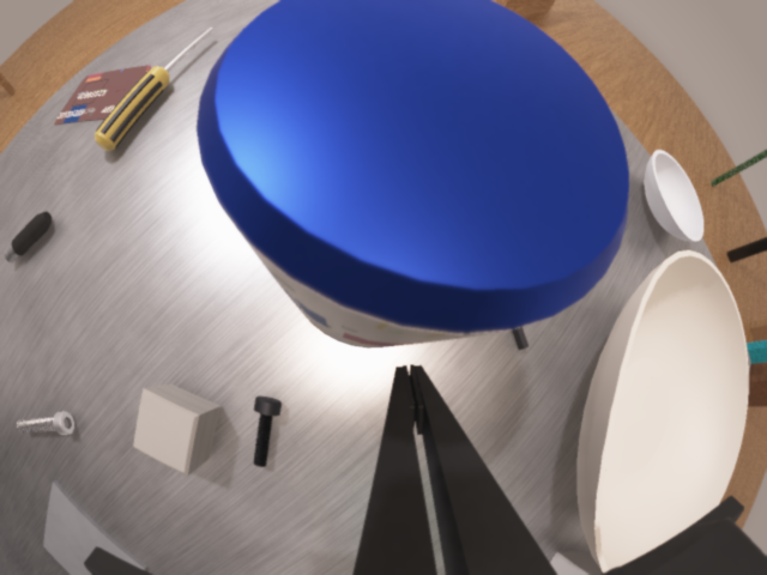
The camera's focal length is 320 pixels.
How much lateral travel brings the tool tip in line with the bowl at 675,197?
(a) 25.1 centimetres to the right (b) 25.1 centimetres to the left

a

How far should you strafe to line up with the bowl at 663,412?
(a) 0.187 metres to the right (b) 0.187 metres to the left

a

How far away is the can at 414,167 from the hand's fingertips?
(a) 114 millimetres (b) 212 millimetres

a

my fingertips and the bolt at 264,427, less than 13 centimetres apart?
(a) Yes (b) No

a

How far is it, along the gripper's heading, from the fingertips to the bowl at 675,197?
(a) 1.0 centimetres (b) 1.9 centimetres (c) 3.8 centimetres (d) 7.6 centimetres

d

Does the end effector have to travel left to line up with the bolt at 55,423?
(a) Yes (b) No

a

